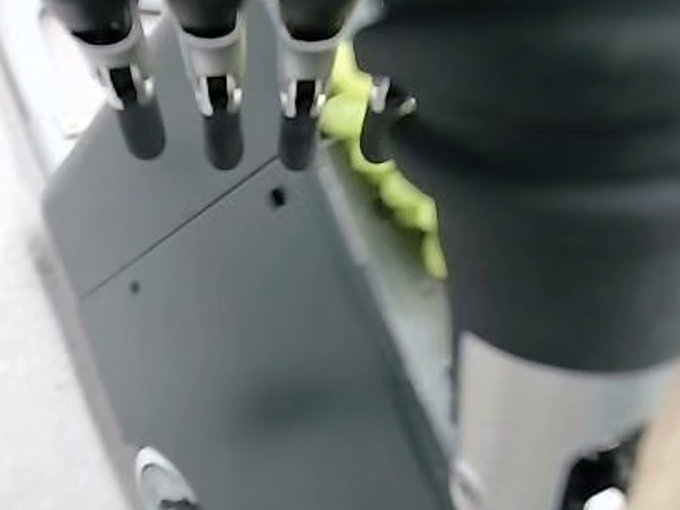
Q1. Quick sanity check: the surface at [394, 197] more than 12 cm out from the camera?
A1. yes

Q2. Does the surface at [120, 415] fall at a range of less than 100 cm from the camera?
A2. yes

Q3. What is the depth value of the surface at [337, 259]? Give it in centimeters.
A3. about 26.9 cm

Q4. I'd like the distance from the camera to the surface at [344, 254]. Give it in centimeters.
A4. about 26.6 cm

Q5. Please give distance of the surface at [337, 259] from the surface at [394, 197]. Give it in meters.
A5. about 0.041 m

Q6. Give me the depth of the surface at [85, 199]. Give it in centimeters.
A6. about 43.4 cm

